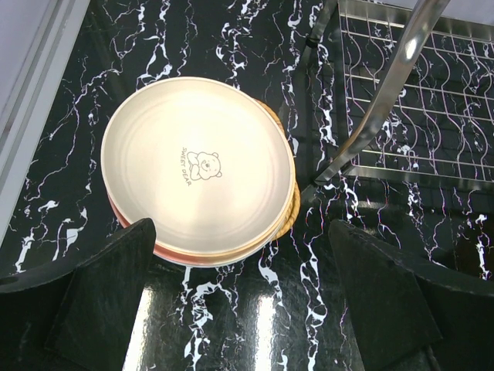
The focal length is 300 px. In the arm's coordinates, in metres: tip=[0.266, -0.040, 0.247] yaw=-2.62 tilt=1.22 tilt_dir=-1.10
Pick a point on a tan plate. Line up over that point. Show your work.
Tan plate: at (197, 161)
Going straight down, the gripper lands at: (220, 264)
Gap right in the image ~ -0.030 m
Gap up in the image ~ 0.108 m
Image right, in the arm's axes = (cos(yaw), sin(yaw)) = (cos(-2.62), sin(-2.62)) = (-0.867, -0.498)
Image up, in the arm's axes = (-sin(yaw), cos(yaw)) = (0.498, -0.867)
Move = gap right * image right + gap up * image up = -0.030 * (-0.867, -0.498) + 0.108 * (0.498, -0.867) = (0.080, -0.079) m
Target = tip + move = (0.266, -0.040) + (0.080, -0.079) = (0.346, -0.119) m
Distance to move = sqrt(0.080**2 + (-0.079)**2) = 0.112 m
Already lined up (within 0.02 m)? 0.112 >= 0.02, so no
